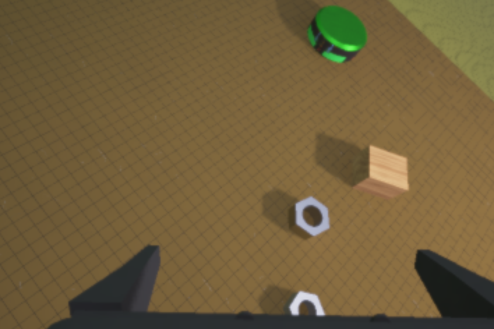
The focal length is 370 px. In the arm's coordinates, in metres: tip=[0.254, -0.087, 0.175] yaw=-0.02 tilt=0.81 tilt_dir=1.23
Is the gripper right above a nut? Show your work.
Nut: pixel (306, 300)
Going straight down, the gripper lands at: (183, 303)
Gap right in the picture ≈ 0.120 m
Gap up in the picture ≈ 0.007 m
Picture right, in the arm's axes = (cos(yaw), sin(yaw)) = (cos(-0.02), sin(-0.02)) = (1.000, -0.020)
Picture up, in the arm's axes = (-sin(yaw), cos(yaw)) = (0.020, 1.000)
Move = gap right · picture right + gap up · picture up = 0.120 · (1.000, -0.020) + 0.007 · (0.020, 1.000) = (0.120, 0.005) m
Target = tip + move = (0.254, -0.087) + (0.120, 0.005) = (0.374, -0.082) m
Distance to move = √(0.120² + 0.005²) = 0.120 m
Lined up (within 0.02 m)? 0.120 ≥ 0.02, so no
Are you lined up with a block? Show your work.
Block: pixel (380, 173)
Going straight down, the gripper lands at: (183, 303)
Gap right in the picture ≈ 0.215 m
Gap up in the picture ≈ 0.149 m
Picture right, in the arm's axes = (cos(yaw), sin(yaw)) = (cos(-0.02), sin(-0.02)) = (1.000, -0.020)
Picture up, in the arm's axes = (-sin(yaw), cos(yaw)) = (0.020, 1.000)
Move = gap right · picture right + gap up · picture up = 0.215 · (1.000, -0.020) + 0.149 · (0.020, 1.000) = (0.218, 0.145) m
Target = tip + move = (0.254, -0.087) + (0.218, 0.145) = (0.472, 0.058) m
Distance to move = √(0.218² + 0.145²) = 0.262 m
Lined up (within 0.02 m)? 0.262 ≥ 0.02, so no
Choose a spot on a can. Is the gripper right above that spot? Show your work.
Can: pixel (337, 34)
Going straight down, the gripper lands at: (183, 303)
Gap right in the picture ≈ 0.184 m
Gap up in the picture ≈ 0.362 m
Picture right, in the arm's axes = (cos(yaw), sin(yaw)) = (cos(-0.02), sin(-0.02)) = (1.000, -0.020)
Picture up, in the arm's axes = (-sin(yaw), cos(yaw)) = (0.020, 1.000)
Move = gap right · picture right + gap up · picture up = 0.184 · (1.000, -0.020) + 0.362 · (0.020, 1.000) = (0.191, 0.358) m
Target = tip + move = (0.254, -0.087) + (0.191, 0.358) = (0.445, 0.271) m
Distance to move = √(0.191² + 0.358²) = 0.406 m
Lined up (within 0.02 m)? 0.406 ≥ 0.02, so no
